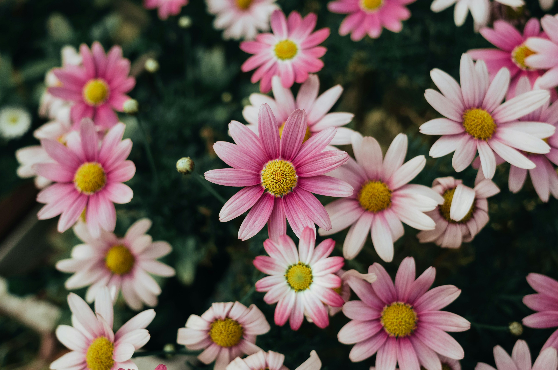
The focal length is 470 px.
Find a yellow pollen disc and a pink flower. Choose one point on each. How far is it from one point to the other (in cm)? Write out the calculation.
Yellow pollen disc: pixel (398, 319), depth: about 18.3 cm
Pink flower: pixel (278, 175), depth: about 18.0 cm
Gap in the image plane: about 7.2 cm
Depth gap = 18.3 - 18.0 = 0.3 cm
Straight-line distance = sqrt(gap in the image plane^2 + depth gap^2) = sqrt(7.2^2 + 0.3^2) = 7.2 cm
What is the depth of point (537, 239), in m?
0.242
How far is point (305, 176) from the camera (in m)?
0.180
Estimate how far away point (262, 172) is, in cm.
18.4
